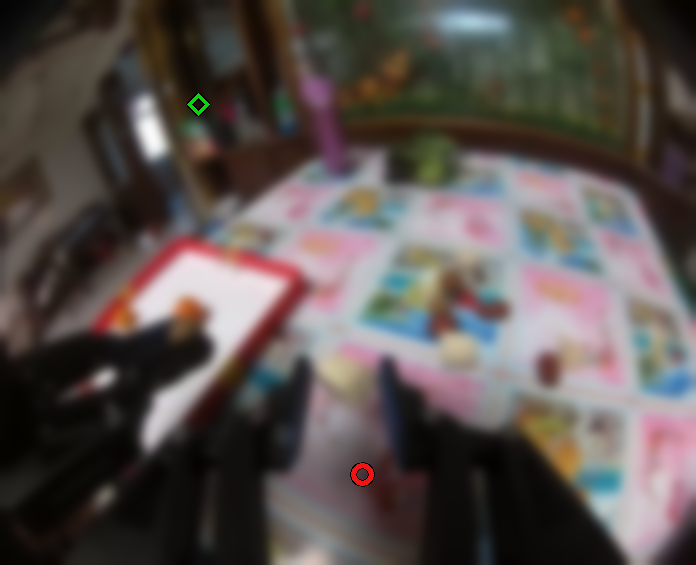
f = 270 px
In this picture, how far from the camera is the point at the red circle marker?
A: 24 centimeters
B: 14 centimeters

B

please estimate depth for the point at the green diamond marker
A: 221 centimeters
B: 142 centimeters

B

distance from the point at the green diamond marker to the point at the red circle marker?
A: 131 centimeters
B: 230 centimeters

B

